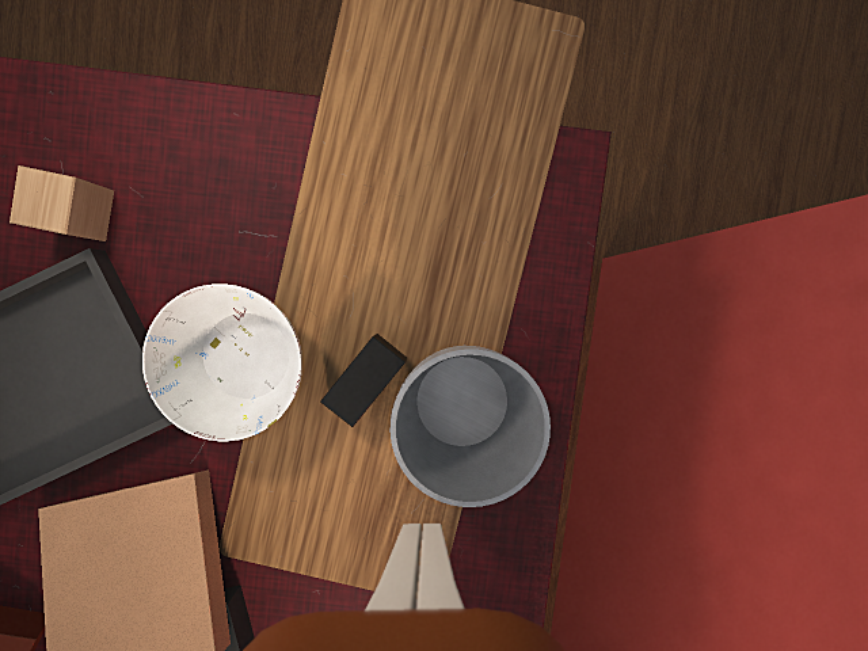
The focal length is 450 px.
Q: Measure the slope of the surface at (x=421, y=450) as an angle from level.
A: 81 degrees
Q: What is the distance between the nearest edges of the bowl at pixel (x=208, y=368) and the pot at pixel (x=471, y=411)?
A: 75 mm
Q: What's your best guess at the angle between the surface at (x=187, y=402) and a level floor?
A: 63 degrees
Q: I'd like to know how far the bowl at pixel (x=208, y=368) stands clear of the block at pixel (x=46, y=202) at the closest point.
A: 96 mm
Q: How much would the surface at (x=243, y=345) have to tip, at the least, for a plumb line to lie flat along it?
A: 90 degrees
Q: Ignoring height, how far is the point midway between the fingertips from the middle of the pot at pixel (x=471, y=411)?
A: 32 mm
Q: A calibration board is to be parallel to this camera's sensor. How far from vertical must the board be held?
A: 87 degrees
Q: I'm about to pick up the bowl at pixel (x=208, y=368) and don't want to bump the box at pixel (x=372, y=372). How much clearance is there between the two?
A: 21 mm
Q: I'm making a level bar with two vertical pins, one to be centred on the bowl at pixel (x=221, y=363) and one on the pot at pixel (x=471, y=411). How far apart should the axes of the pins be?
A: 189 mm
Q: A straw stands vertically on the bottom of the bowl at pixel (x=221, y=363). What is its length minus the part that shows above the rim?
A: 44 mm
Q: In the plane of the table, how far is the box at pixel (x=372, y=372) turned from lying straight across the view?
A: 51 degrees
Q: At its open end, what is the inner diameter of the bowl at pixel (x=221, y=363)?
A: 117 mm
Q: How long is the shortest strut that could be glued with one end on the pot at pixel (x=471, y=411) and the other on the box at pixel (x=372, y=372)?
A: 10 mm
